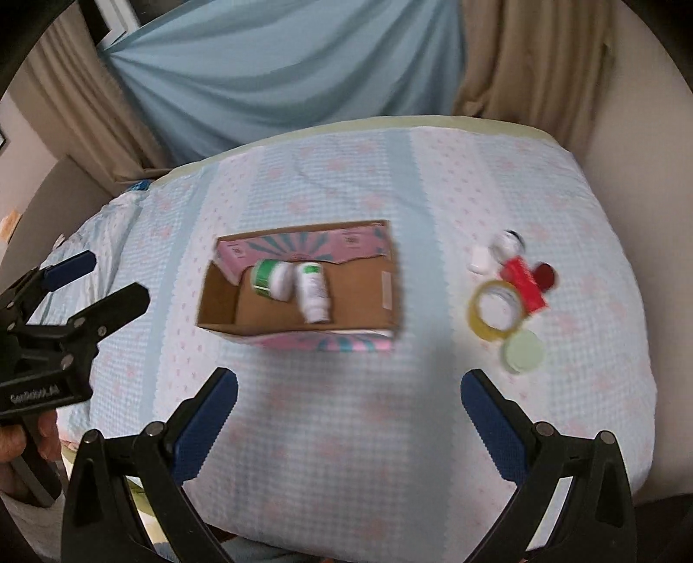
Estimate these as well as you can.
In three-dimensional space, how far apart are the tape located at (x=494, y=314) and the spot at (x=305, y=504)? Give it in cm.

44.2 cm

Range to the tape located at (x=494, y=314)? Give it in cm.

39.9 cm

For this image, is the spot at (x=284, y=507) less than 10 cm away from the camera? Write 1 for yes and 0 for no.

0

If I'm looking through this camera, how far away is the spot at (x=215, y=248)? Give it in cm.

44.2 cm

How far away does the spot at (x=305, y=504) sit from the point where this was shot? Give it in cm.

32.5 cm

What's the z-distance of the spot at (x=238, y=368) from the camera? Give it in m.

0.444 m

